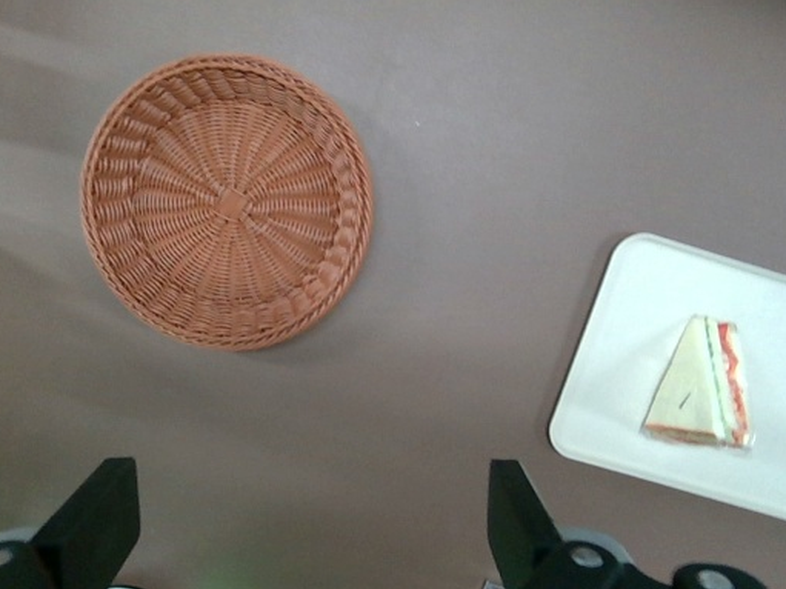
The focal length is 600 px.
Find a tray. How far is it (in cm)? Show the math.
Pixel: (660, 280)
Edges: (695, 492), (759, 267)
Size in the image = sqrt((759 - 695)^2 + (492 - 267)^2) = 234 px
Physical size ≈ 26.8 cm
Depth = focal length * physical size / size in the image = 600 * 26.8 / 234 = 68.7 cm
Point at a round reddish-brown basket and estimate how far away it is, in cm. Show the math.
Pixel: (226, 185)
Edges: (226, 56), (226, 348)
Size in the image = 348 - 56 = 292 px
Physical size ≈ 28.9 cm
Depth = focal length * physical size / size in the image = 600 * 28.9 / 292 = 59.4 cm
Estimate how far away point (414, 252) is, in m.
0.652
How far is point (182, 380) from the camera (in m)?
0.676
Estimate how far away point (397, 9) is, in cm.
61.4
